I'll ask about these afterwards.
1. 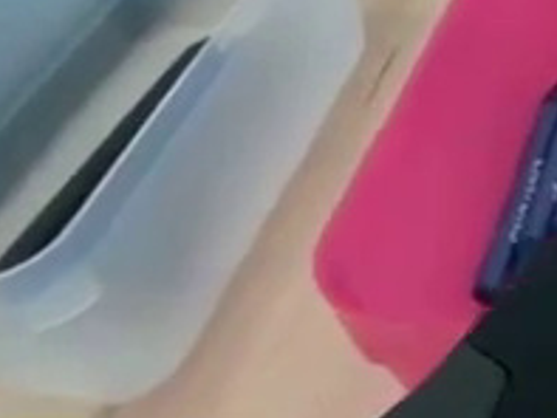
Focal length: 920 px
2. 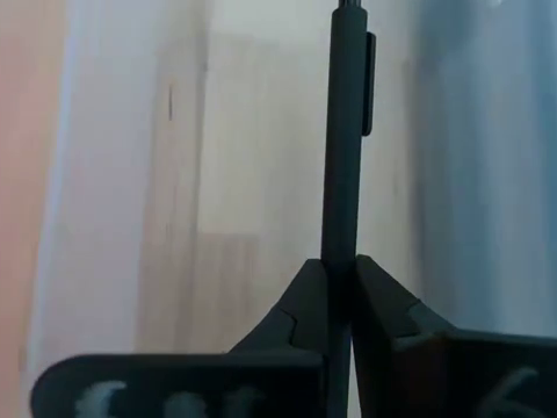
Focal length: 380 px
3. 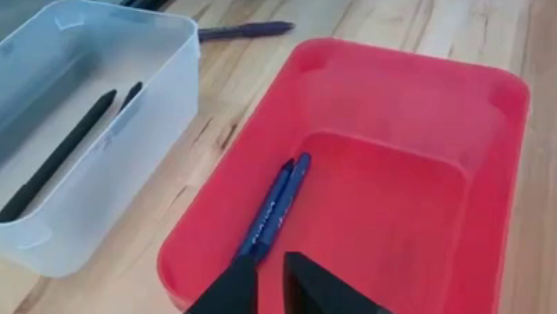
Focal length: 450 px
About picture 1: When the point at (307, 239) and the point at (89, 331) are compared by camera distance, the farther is the point at (307, 239).
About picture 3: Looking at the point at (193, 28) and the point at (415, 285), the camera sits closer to the point at (415, 285).
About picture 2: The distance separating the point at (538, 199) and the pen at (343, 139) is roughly 8.7 cm.
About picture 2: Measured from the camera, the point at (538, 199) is 13.2 cm away.
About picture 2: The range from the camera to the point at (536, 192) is 13.2 cm.
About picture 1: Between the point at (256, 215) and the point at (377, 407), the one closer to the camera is the point at (377, 407).
